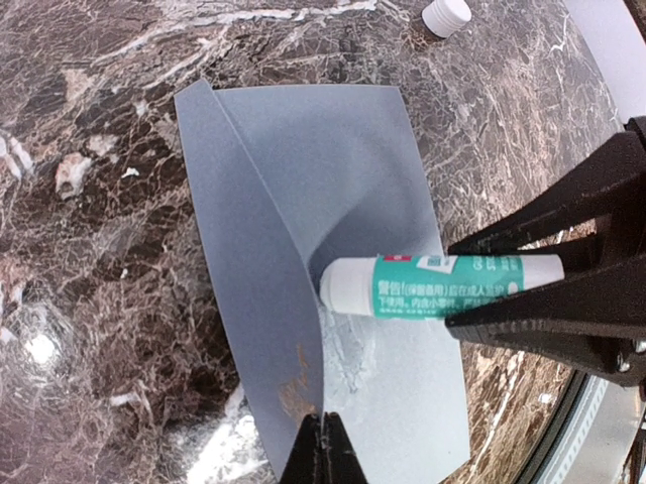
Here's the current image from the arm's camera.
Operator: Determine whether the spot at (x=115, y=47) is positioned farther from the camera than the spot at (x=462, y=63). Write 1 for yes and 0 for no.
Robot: 0
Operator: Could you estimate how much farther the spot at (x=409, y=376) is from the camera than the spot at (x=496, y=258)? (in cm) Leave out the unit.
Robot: 4.9
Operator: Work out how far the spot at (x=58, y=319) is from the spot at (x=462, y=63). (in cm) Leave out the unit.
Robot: 25.4
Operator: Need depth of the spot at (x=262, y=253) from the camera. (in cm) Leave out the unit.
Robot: 11.7
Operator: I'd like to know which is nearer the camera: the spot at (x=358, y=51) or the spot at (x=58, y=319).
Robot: spot at (x=58, y=319)
